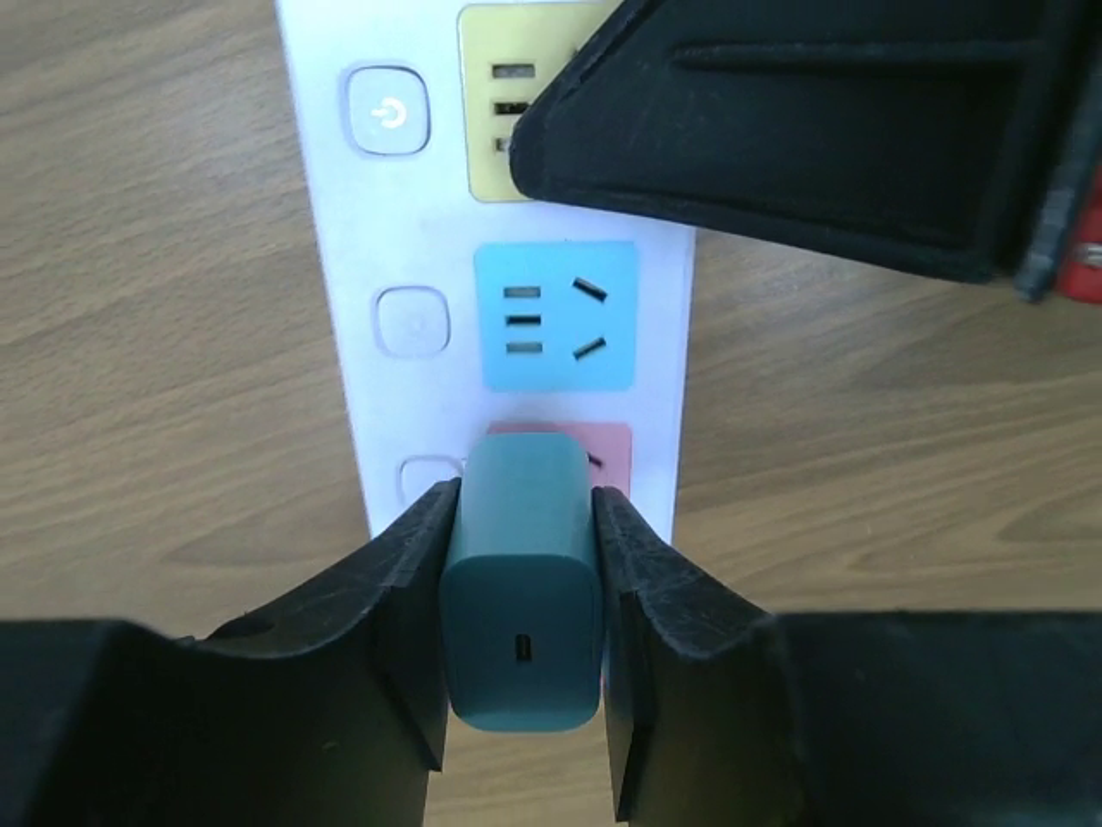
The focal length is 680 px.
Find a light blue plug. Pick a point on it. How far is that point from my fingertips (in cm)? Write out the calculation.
Where the fingertips would meet: at (529, 496), depth ≈ 14.9 cm
Light blue plug: at (522, 619), depth ≈ 11.2 cm
Ahead = object depth - fingertip depth = 11.2 - 14.9 = -3.7 cm
Right of the fingertips ≈ 0.0 cm
Down from the fingertips ≈ 1.7 cm
Distance = sqrt(ahead^2 + right^2 + down^2) = sqrt((-3.7)^2 + 0.0^2 + 1.7^2) = 4.1 cm
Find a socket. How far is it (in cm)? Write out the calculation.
Position in the image: (557, 302)
Opposite edges: (480, 319), (636, 315)
Apparent size = sqrt((636 - 480)^2 + (319 - 315)^2) = 156 px
Actual size ≈ 3.4 cm
Depth = focal length * actual size / apparent size = 680 * 3.4 / 156 = 14.8 cm
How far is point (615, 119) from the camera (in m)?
0.11
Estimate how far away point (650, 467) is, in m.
0.16
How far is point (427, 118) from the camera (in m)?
0.13
